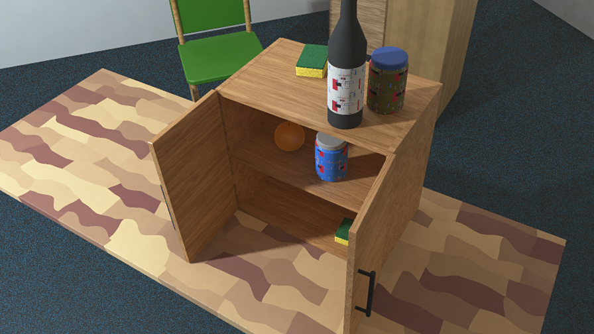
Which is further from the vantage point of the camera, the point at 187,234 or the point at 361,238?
the point at 187,234

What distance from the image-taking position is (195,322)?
2009 millimetres

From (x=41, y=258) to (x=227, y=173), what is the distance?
1.405m

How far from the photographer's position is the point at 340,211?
4.731ft

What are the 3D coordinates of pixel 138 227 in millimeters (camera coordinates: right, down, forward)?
(-463, 177, 1444)

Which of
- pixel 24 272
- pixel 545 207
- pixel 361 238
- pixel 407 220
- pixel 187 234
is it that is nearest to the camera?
pixel 361 238

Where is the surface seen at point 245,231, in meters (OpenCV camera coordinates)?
(-0.147, 0.185, 1.418)

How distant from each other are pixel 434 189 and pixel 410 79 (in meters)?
1.414

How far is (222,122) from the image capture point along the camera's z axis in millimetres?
1254

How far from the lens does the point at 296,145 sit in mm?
1291

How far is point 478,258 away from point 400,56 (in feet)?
2.038

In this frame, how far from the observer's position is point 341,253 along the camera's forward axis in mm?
1333

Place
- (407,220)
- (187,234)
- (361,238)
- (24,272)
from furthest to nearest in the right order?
1. (24,272)
2. (407,220)
3. (187,234)
4. (361,238)

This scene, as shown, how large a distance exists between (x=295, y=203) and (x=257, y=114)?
294mm

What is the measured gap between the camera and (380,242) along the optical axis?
1.127 meters

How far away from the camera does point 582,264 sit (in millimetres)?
2143

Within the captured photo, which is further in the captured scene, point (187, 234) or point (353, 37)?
point (187, 234)

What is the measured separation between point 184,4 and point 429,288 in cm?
200.9

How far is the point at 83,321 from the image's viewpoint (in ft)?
6.658

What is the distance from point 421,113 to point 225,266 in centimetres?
65.2

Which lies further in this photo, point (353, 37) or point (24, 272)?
point (24, 272)

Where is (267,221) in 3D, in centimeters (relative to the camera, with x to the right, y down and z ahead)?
(-8.5, 15.6, 142.7)

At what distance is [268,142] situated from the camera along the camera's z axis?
53.45 inches
